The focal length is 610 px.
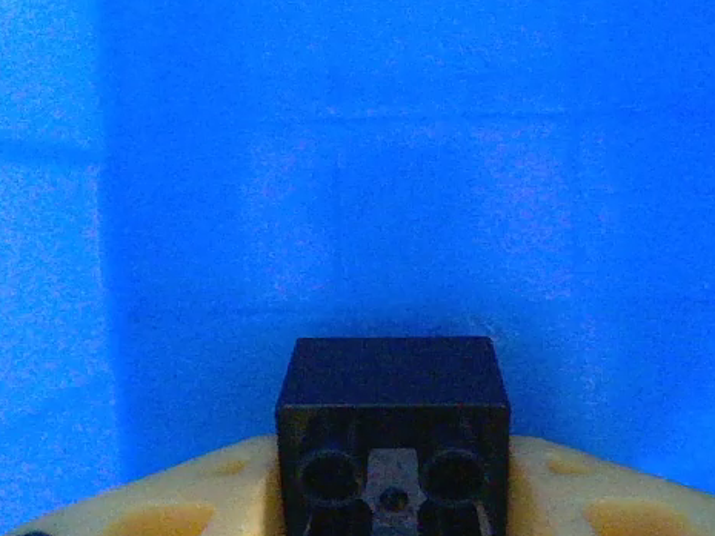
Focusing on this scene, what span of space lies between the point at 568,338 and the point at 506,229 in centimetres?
2.2

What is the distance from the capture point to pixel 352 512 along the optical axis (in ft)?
0.27

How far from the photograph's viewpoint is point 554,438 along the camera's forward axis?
0.11 metres

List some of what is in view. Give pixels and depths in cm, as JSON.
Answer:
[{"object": "small black lego", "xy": [394, 463], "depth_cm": 8.2}, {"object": "blue tray", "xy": [522, 102], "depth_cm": 10.2}]

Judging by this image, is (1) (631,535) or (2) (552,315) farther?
(2) (552,315)

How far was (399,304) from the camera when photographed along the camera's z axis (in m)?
0.11

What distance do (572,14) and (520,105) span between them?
0.70 inches

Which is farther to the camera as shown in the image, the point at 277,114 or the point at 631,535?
the point at 277,114

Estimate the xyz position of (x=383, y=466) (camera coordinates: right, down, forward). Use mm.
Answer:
(4, 27, 82)

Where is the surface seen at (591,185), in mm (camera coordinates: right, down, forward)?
(41, -14, 102)

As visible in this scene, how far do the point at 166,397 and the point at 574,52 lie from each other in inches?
3.70

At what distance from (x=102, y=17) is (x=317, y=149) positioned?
1.70 inches

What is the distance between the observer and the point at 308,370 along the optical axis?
3.47 inches

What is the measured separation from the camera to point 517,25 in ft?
0.33

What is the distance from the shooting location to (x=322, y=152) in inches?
4.13

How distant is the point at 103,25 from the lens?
0.10 metres

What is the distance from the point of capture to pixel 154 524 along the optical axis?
0.07m
